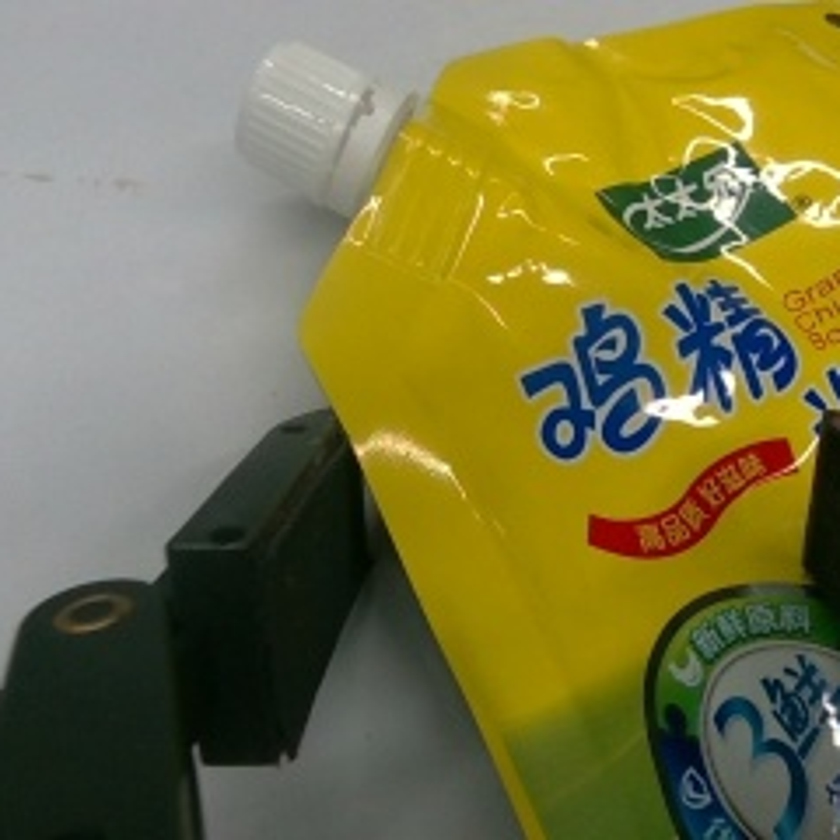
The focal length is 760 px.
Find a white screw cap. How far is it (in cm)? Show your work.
Position in the image: (306, 120)
Edges: (245, 92), (383, 160)
Span in the image = sqrt((383 - 245)^2 + (160 - 92)^2) = 154 px
Physical span ≈ 2.2 cm
Depth = focal length * physical span / span in the image = 760 * 2.2 / 154 = 10.9 cm
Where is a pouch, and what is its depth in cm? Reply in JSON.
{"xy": [750, 404], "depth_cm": 11.8}
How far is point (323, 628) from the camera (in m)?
0.080
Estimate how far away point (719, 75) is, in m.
0.151
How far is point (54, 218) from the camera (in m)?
0.125
